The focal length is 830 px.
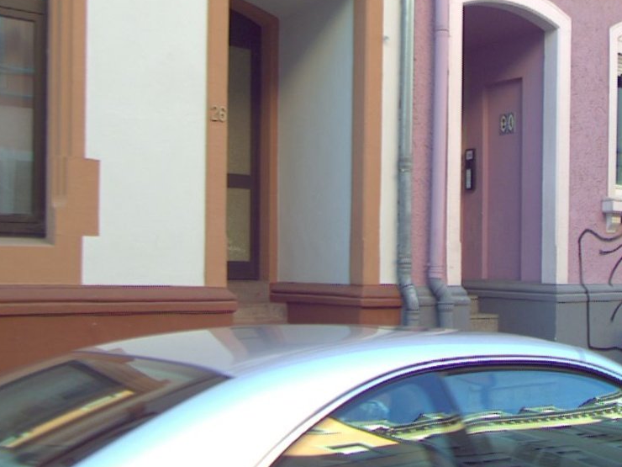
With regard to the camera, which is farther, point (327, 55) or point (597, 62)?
point (597, 62)

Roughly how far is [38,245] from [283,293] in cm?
278

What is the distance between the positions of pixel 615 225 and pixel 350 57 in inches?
144

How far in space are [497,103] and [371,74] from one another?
2.52 metres

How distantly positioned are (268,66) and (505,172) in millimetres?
2767

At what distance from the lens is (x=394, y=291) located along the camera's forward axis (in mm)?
6876

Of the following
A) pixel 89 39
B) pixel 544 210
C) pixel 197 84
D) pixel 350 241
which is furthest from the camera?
pixel 544 210

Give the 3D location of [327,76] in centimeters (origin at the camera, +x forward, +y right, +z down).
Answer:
(719, 14, -130)

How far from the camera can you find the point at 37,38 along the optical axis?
5.58 meters

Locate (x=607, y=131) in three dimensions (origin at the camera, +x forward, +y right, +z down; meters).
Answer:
(8.62, 3.08, -1.01)

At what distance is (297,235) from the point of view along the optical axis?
7.57 m

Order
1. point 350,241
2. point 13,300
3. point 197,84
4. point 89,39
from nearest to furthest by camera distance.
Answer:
point 13,300, point 89,39, point 197,84, point 350,241

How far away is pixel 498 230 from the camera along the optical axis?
8.84 meters

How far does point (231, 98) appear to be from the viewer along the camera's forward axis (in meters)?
7.85

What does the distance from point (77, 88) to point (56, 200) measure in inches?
27.8

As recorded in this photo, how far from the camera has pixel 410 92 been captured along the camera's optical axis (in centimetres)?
719

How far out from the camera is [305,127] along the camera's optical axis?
7421 millimetres

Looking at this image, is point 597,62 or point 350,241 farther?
point 597,62

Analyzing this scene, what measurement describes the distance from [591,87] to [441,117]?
7.24ft

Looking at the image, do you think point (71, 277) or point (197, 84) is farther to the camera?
point (197, 84)

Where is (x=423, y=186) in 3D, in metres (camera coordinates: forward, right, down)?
(7.20, 0.98, -0.39)

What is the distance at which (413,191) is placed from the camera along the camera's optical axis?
7138 mm

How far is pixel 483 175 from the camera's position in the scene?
9.00 metres
